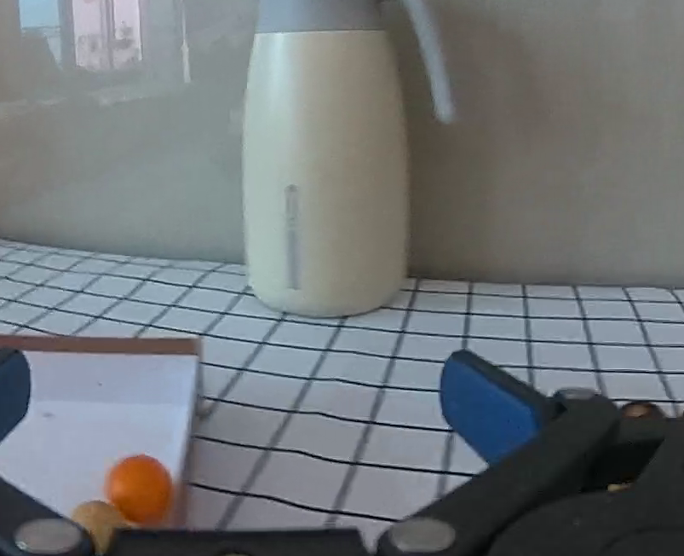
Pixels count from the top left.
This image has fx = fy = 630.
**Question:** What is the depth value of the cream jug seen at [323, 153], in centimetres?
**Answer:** Looks like 45.3 cm.

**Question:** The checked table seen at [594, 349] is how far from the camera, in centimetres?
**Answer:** Close to 43.8 cm.

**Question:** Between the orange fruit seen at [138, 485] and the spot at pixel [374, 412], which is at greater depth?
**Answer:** Probably the spot at pixel [374, 412].

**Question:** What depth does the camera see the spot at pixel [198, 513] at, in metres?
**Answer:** 0.286 m, roughly.

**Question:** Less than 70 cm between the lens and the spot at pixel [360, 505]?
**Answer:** Yes.

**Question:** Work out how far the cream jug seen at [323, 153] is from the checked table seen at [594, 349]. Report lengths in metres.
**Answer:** They're about 0.247 m apart.

